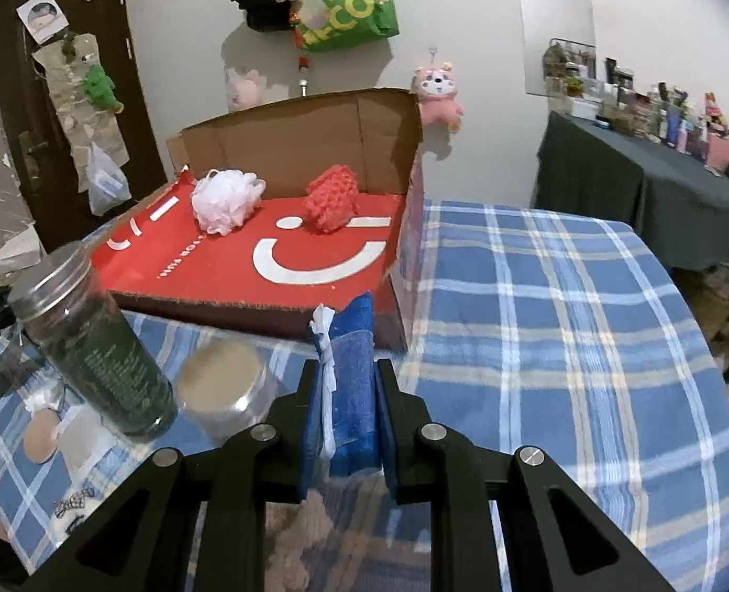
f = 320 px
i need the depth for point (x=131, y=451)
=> 156 millimetres
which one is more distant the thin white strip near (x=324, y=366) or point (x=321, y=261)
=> point (x=321, y=261)
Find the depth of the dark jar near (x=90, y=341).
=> 120 millimetres
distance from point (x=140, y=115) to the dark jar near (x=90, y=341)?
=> 1738 millimetres
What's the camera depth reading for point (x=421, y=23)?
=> 811 millimetres
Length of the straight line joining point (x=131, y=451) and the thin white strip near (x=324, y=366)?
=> 166 millimetres
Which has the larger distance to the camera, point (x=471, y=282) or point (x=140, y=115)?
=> point (x=140, y=115)
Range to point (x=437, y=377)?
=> 191 millimetres
